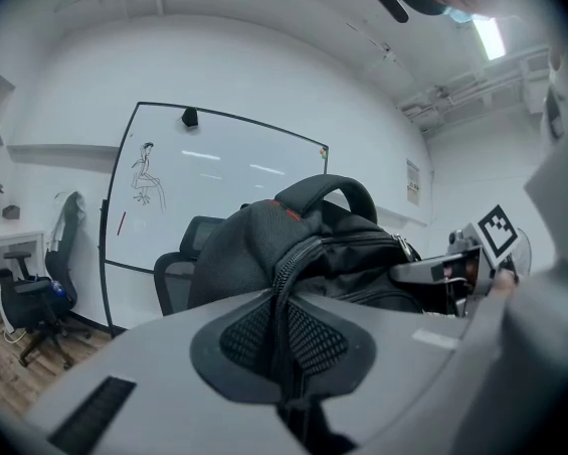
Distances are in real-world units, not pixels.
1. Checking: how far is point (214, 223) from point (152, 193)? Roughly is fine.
0.38 m
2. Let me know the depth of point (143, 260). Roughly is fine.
0.58 m
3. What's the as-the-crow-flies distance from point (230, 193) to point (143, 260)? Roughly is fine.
0.57 m
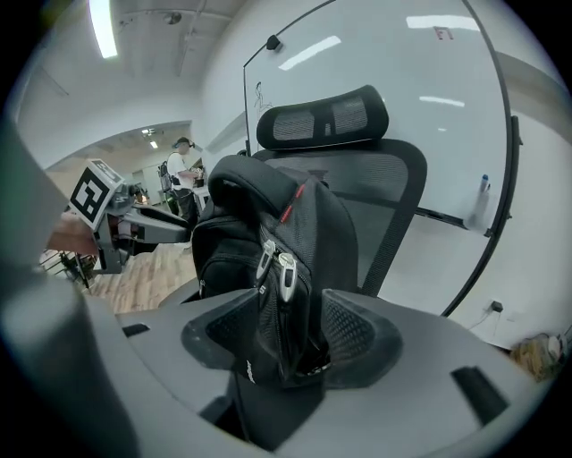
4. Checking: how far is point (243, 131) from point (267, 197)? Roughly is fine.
1.67 m
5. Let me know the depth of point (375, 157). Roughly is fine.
0.27 m
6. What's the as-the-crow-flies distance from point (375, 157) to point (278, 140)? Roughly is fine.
0.28 m
